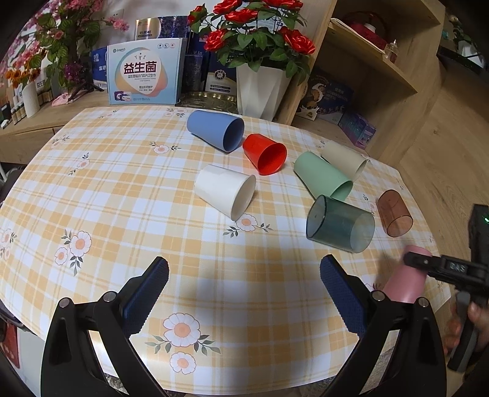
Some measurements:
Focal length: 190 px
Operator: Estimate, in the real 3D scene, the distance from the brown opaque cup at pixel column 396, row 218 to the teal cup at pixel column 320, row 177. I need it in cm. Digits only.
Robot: 19.6
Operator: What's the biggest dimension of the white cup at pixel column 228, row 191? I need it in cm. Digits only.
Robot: 8.3
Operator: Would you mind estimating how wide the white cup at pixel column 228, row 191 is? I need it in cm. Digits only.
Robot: 5.4
